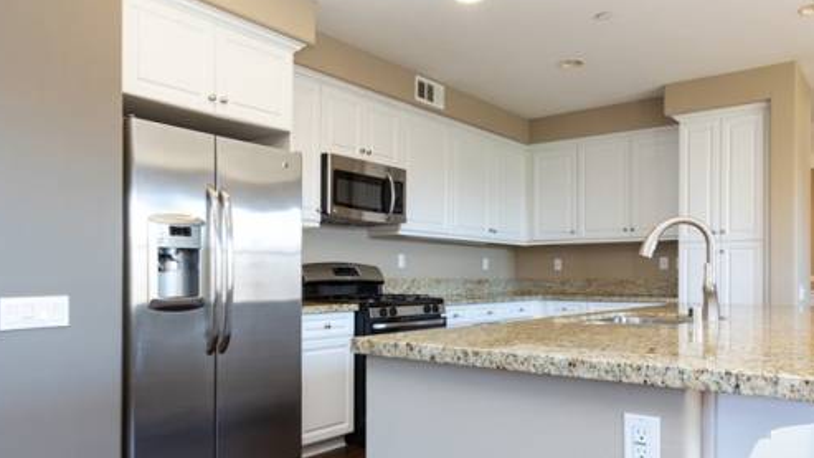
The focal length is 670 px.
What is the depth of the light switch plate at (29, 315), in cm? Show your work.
Endpoints: (0, 314), (70, 312)
Actual size ≈ 24.7 cm
Apparent size = √((70 − 0)² + (314 − 312)²) = 70 px
Distance from the camera = focal length × actual size ÷ apparent size = 670 × 24.7 ÷ 70 = 236.4 cm
